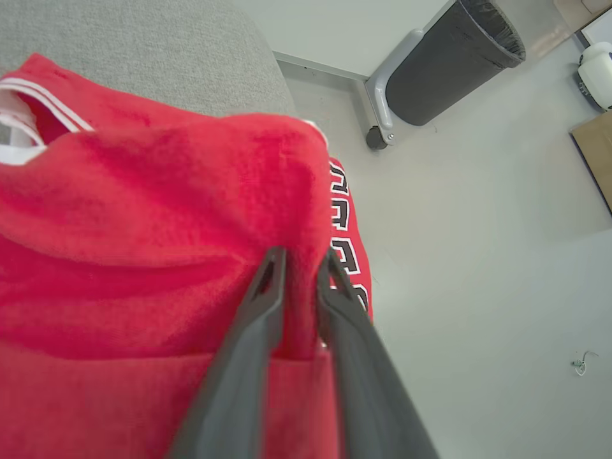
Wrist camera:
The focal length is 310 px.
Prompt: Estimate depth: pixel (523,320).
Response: About 89.1cm

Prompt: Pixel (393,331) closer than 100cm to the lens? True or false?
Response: True

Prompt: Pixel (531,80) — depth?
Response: About 161.6cm

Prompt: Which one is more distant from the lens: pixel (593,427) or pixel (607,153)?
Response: Pixel (607,153)

